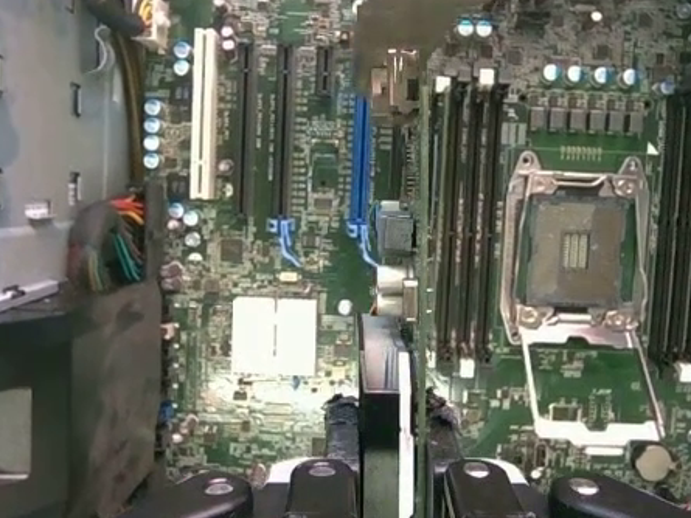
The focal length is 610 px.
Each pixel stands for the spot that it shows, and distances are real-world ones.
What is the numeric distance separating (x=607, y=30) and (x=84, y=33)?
25.6cm

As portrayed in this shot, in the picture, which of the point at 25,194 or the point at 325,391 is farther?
the point at 325,391

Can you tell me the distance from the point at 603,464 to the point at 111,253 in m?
0.279

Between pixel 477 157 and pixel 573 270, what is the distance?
0.260ft

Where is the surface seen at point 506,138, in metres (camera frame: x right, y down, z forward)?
(0.085, -0.063, 0.317)

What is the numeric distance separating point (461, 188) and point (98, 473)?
214mm

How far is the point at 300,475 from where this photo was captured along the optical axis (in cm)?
10.6

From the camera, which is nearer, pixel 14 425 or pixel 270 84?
pixel 14 425

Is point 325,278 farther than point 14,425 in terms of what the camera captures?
Yes

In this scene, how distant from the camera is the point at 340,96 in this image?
0.316 metres

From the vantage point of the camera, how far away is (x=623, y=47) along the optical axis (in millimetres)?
311

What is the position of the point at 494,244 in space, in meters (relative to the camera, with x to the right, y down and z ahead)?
(0.079, -0.008, 0.322)

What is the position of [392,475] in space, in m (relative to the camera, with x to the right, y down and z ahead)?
(0.010, 0.045, 0.128)

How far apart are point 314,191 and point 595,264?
0.154 m

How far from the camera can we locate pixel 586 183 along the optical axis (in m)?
0.315

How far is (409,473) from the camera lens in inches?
5.07

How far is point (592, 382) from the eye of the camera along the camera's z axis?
331 mm

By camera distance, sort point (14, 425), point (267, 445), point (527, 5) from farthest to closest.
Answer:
point (267, 445) → point (527, 5) → point (14, 425)

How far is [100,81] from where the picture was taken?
0.284m

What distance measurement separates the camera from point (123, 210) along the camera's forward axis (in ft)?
0.938

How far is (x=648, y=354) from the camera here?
1.068 ft

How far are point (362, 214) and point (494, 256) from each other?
7.4 centimetres

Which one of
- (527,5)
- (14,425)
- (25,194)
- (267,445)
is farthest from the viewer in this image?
(267,445)
